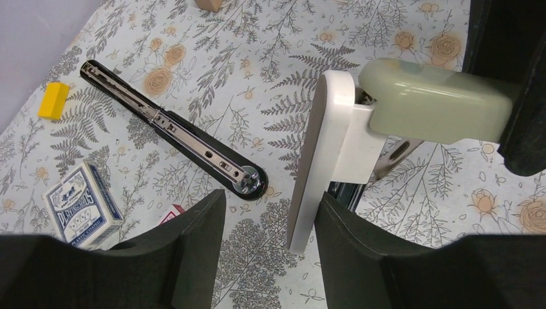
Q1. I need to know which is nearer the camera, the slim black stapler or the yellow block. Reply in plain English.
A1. The closer one is the slim black stapler.

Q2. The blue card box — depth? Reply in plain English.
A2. Roughly 11.9 inches.

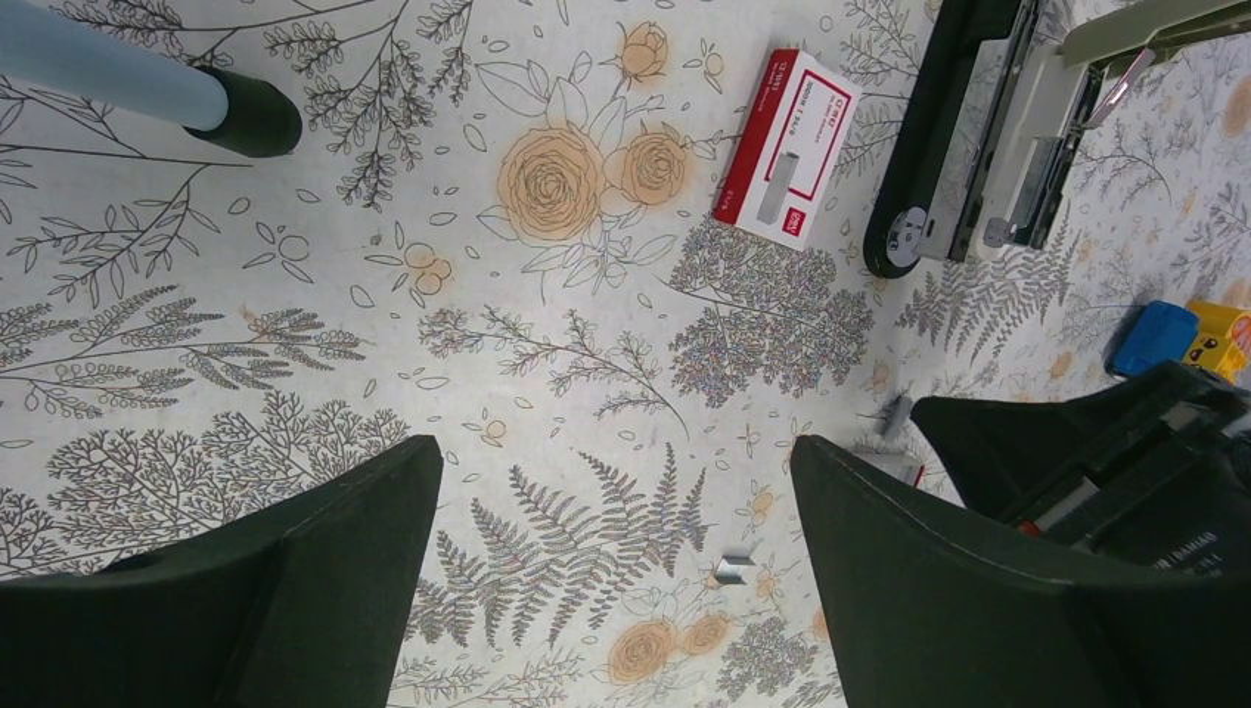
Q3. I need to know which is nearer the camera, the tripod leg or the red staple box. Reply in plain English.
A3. The closer one is the tripod leg.

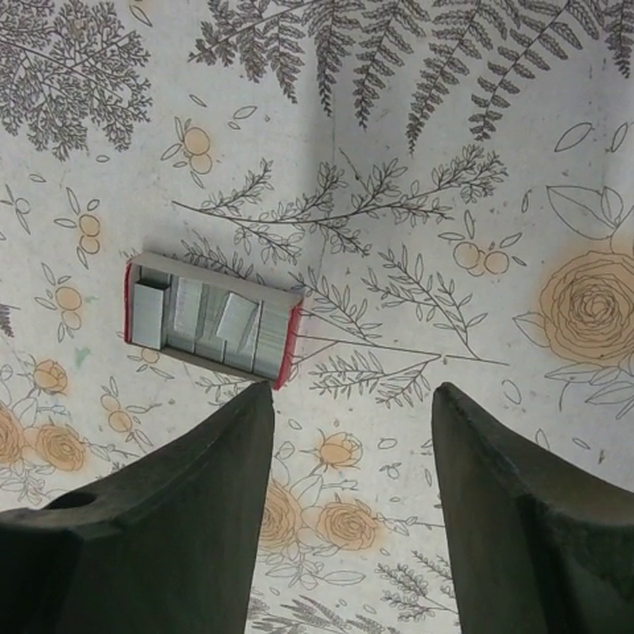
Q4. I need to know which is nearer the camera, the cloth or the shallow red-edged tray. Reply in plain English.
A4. The closer one is the cloth.

